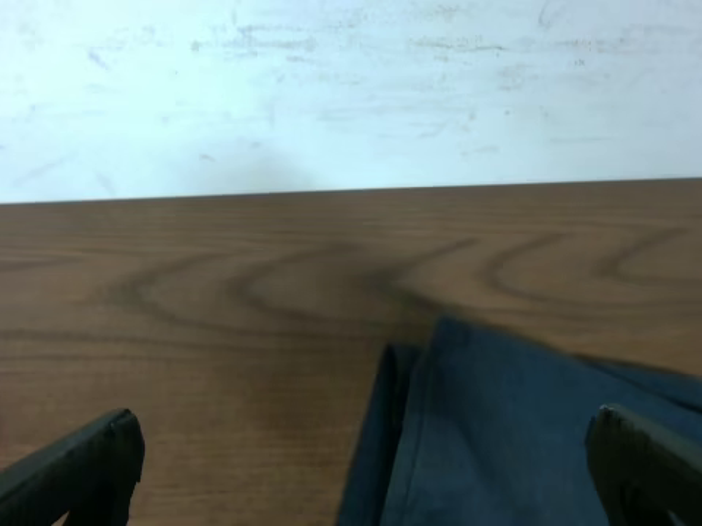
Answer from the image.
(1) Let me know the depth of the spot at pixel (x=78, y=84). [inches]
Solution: Maybe 13.2 inches.
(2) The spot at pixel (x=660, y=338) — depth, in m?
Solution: Maybe 0.362 meters.
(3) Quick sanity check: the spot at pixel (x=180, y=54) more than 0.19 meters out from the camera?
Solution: yes
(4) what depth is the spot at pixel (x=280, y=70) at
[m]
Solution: The spot at pixel (x=280, y=70) sits about 0.339 meters away.
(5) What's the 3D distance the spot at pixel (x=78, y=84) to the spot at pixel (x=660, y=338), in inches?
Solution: Somewhere around 18.5 inches.
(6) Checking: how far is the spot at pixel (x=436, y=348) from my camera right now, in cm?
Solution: Maybe 35.0 centimeters.
